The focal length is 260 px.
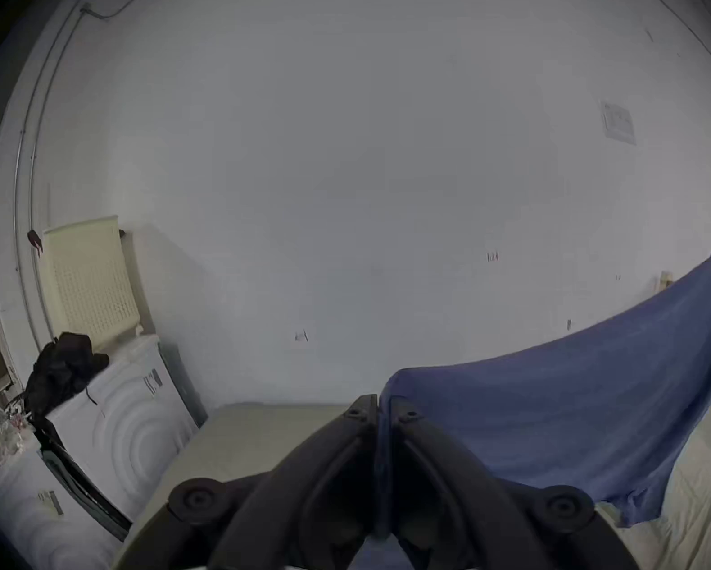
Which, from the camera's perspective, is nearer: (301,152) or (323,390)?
(301,152)

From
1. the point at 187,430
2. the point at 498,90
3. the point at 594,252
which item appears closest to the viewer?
the point at 498,90

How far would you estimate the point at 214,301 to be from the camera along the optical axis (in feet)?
2.740

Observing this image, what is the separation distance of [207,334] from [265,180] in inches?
23.78

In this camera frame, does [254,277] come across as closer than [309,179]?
No

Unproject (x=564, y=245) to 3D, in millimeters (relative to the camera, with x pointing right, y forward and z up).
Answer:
(679, 641, 137)

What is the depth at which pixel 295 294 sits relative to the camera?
0.790 m

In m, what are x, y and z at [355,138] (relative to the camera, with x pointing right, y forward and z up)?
(-0.008, 0.649, 0.414)

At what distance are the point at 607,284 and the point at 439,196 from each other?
0.752 metres

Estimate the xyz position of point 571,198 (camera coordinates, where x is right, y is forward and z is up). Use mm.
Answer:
(690, 598, 292)

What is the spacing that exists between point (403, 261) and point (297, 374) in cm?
53.8

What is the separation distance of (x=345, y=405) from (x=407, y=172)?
31.54 inches

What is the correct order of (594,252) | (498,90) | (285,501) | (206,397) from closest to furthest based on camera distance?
(285,501), (498,90), (594,252), (206,397)

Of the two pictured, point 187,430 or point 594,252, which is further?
point 187,430

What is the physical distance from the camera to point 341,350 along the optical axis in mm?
819

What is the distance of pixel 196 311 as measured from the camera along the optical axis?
85.9 centimetres

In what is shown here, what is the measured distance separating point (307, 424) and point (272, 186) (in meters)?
0.764

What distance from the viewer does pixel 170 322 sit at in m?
0.891

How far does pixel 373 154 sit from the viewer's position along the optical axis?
0.657 m

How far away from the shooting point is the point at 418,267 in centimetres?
72.3

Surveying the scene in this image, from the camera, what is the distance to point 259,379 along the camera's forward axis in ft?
2.941

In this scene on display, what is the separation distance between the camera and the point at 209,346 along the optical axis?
2.920 ft

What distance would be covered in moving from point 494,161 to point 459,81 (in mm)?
273
